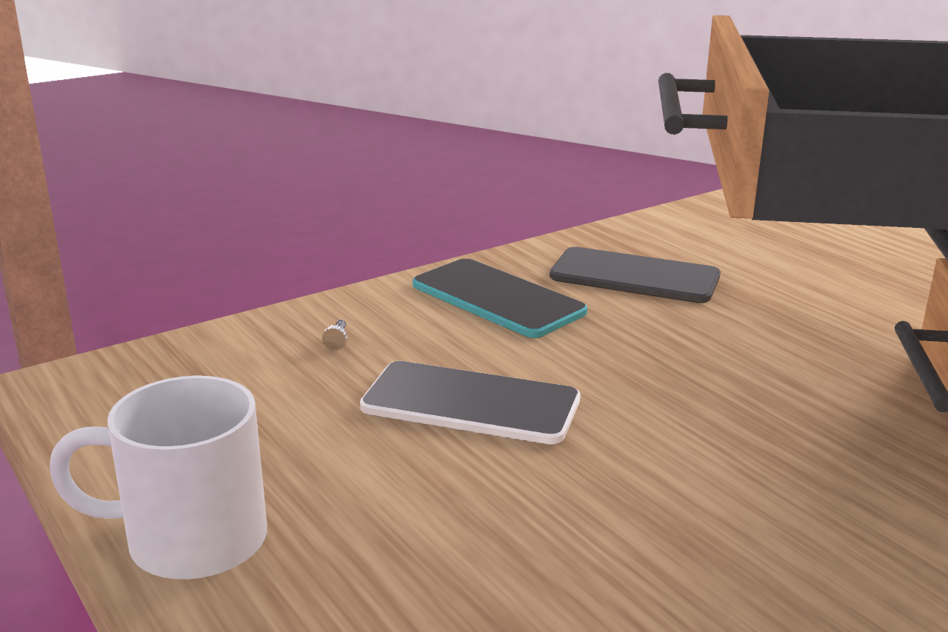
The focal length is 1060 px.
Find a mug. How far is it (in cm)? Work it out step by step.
Location: (178, 486)
Opposite edges: (56, 490), (260, 470)
Size in the image = √((260 − 56)² + (490 − 470)²) = 205 px
Real size ≈ 11.3 cm
Depth = focal length × real size / size in the image = 1060 × 11.3 / 205 = 58.4 cm
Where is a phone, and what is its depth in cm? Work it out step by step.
Location: (636, 274)
Opposite edges: (555, 263), (716, 286)
Size in the image = √((716 − 555)² + (286 − 263)²) = 163 px
Real size ≈ 14.2 cm
Depth = focal length × real size / size in the image = 1060 × 14.2 / 163 = 92.3 cm
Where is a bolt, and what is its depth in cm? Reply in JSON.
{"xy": [335, 336], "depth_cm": 80.8}
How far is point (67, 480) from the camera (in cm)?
58.1
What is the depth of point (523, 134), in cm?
402.7
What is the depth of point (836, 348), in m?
0.82
